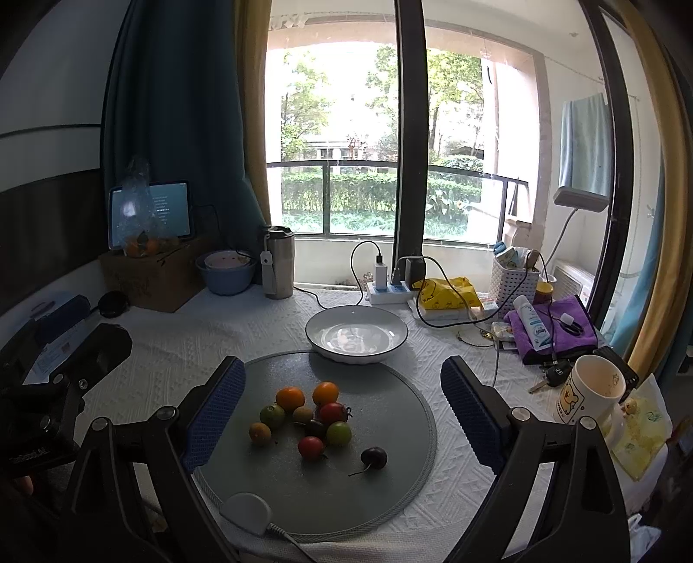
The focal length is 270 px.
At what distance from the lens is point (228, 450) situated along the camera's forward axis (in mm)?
248

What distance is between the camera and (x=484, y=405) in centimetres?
7.4

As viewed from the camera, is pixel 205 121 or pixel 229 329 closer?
pixel 229 329

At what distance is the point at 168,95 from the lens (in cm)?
46.9

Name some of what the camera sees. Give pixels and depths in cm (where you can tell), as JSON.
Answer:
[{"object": "empty white bowl", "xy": [355, 333], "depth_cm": 48.9}, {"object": "mat", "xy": [402, 415], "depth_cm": 31.1}, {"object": "steel tumbler", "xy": [278, 262], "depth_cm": 59.2}, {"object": "cable", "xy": [245, 512]}]

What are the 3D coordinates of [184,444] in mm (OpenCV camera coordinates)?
(-49, 50, 60)

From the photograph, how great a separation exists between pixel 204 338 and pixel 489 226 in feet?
7.630

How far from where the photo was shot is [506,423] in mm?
63

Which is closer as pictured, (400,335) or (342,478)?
(342,478)

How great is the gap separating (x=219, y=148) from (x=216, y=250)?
0.922 feet

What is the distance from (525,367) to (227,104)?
0.790 meters

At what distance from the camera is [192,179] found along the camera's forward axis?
63.0 cm

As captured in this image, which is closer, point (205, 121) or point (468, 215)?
point (205, 121)

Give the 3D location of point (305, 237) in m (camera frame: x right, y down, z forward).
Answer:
(-0.306, -0.373, 2.173)

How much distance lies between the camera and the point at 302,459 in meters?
0.249

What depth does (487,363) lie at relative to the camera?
0.394m

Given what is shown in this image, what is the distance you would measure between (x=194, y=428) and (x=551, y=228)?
99.33 inches

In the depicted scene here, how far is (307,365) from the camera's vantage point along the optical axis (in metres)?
0.410
